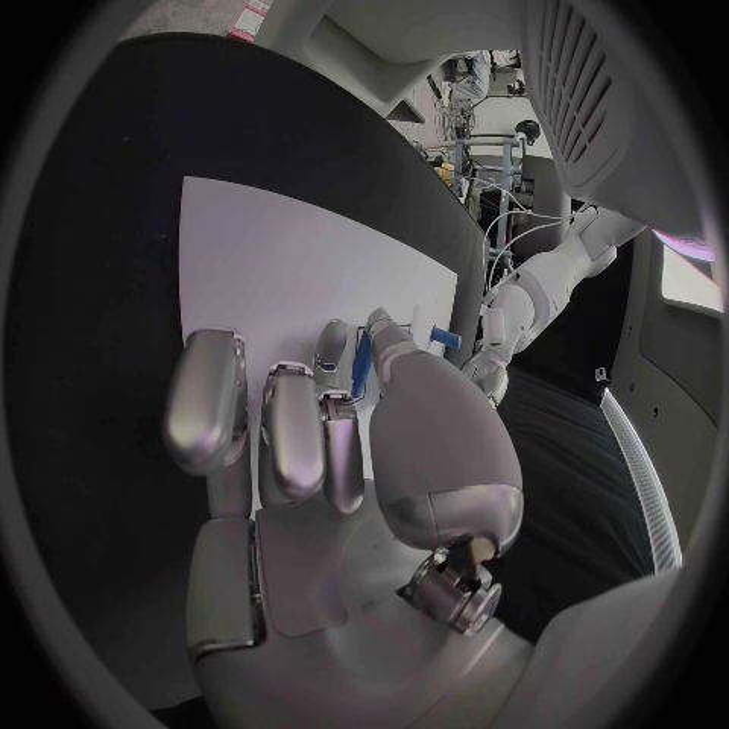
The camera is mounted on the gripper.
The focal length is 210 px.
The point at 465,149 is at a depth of 99.8 centimetres.
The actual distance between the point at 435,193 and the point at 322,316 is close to 23.2 centimetres.
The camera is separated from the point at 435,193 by 24.3 centimetres.
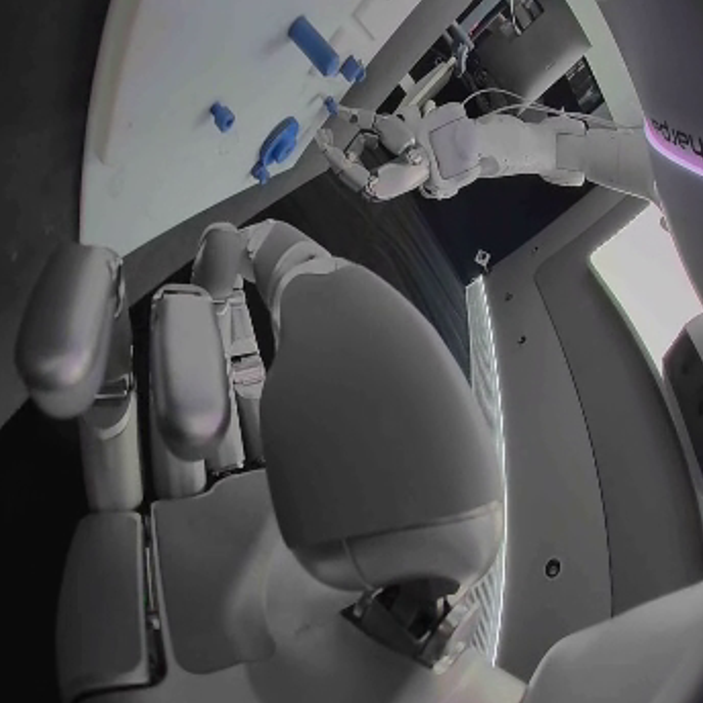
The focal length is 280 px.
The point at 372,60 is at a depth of 33.8 centimetres.
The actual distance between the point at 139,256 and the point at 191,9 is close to 21.2 centimetres.
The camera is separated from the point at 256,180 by 33.5 centimetres.
